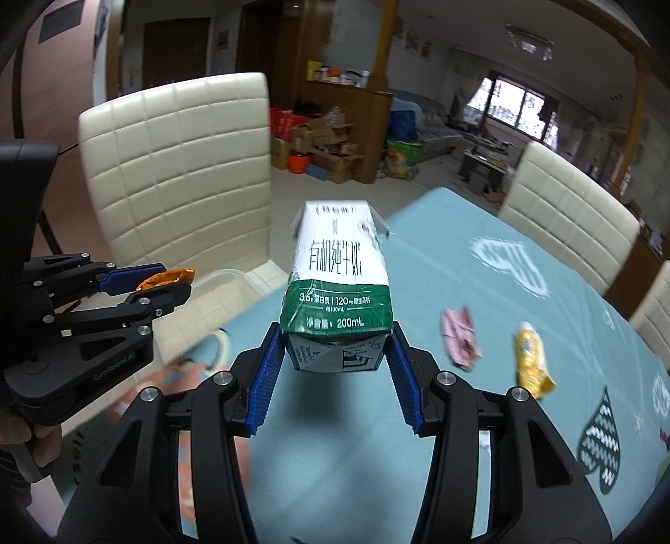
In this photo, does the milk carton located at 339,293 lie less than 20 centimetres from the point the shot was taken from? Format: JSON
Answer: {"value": true}
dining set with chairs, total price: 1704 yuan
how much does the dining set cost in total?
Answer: the dining set costs 1704 yuan in total.
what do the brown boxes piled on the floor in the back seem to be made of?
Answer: they seem to be made of cardboard.
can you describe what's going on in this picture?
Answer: a black gripper with blue pads is holding a small green and white carton above a table with a blue cover. cream padded chairs stand around the table, and another gripper shows at the left. behind them is a living area with cardboard boxes, a sofa and a bright window.
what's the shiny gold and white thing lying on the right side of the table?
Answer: it looks like a small crinkled wrapper or packet.
